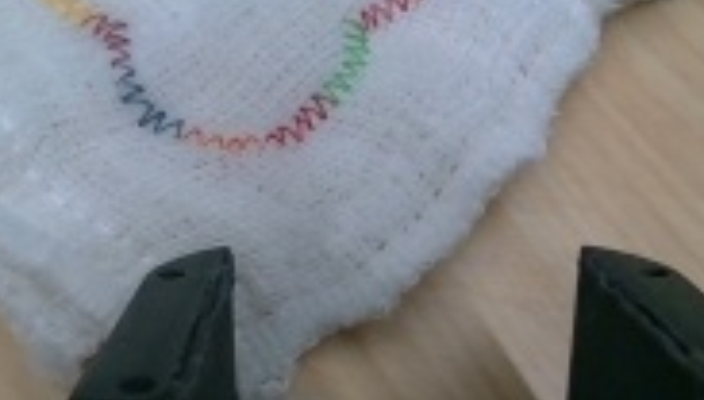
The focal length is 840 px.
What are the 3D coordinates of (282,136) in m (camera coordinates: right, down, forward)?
(-0.010, -0.009, 0.118)

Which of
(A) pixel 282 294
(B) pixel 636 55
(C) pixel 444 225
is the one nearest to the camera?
(A) pixel 282 294

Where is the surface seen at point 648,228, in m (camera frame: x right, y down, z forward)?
(0.045, 0.005, 0.127)

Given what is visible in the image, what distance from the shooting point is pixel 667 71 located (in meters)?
0.140

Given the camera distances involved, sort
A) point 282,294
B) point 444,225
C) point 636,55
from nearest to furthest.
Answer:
1. point 282,294
2. point 444,225
3. point 636,55

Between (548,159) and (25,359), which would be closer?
(25,359)

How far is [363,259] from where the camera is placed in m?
0.109

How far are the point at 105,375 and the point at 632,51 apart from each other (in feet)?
0.349

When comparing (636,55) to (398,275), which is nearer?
(398,275)

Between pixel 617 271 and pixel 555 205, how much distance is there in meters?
0.039

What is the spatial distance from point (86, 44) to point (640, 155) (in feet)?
0.276

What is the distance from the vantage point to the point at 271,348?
101mm

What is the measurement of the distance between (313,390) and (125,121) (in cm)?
4.2

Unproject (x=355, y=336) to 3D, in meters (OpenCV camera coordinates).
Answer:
(0.000, 0.018, 0.111)

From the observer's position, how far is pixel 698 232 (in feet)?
0.420

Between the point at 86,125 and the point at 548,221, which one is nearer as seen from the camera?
the point at 86,125

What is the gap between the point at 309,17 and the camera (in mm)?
117

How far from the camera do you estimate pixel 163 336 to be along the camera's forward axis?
0.074 m

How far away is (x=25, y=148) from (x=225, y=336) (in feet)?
0.120

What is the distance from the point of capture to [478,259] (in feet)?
0.399

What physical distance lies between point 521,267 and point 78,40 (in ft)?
0.224

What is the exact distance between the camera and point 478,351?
116 mm

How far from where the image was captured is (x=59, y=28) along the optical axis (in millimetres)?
108
